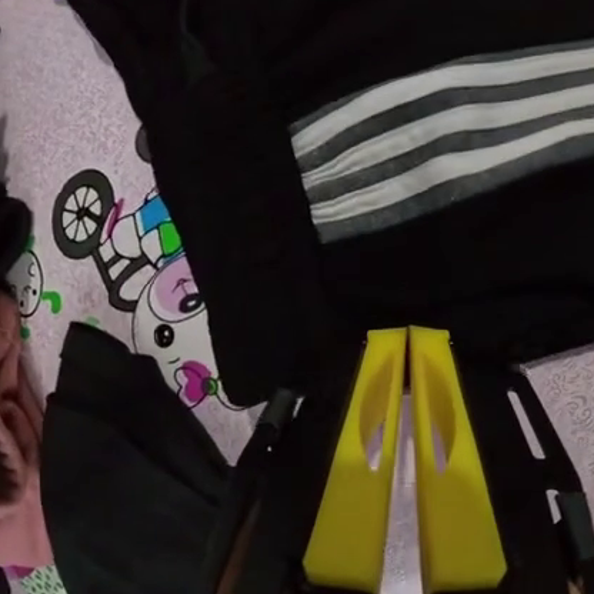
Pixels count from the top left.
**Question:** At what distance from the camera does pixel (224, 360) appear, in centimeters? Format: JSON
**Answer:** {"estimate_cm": 18.1}

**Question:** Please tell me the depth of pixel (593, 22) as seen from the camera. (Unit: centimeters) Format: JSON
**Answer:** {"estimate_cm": 13.0}

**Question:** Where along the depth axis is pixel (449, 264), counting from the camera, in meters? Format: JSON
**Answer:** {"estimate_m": 0.149}

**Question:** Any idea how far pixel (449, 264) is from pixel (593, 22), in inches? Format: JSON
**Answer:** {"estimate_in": 5.6}

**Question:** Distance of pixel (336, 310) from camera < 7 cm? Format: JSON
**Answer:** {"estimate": false}

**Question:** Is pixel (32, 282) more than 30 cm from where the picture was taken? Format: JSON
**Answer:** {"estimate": false}

